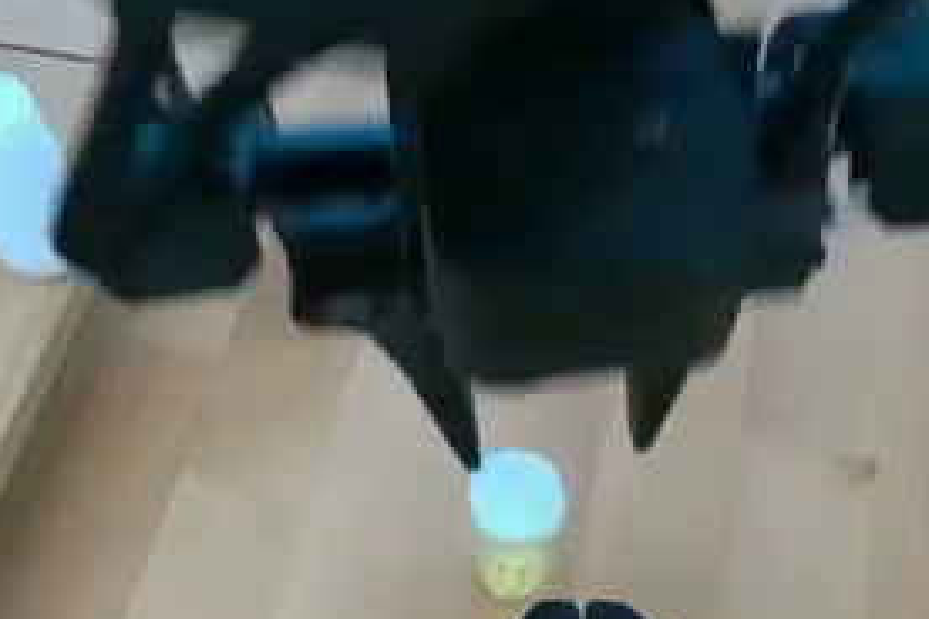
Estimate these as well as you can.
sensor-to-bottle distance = 30 cm
